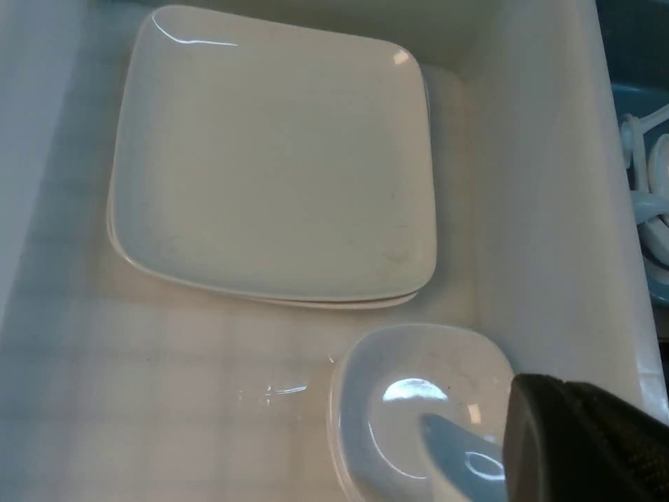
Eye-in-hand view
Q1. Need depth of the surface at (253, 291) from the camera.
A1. Its depth is about 0.431 m.

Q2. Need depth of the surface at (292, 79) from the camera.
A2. Its depth is about 0.517 m.

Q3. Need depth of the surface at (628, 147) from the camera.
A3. Its depth is about 0.585 m.

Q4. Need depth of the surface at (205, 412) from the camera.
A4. Its depth is about 0.410 m.

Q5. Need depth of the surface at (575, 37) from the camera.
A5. Its depth is about 0.445 m.

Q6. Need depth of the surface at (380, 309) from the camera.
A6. Its depth is about 0.471 m.

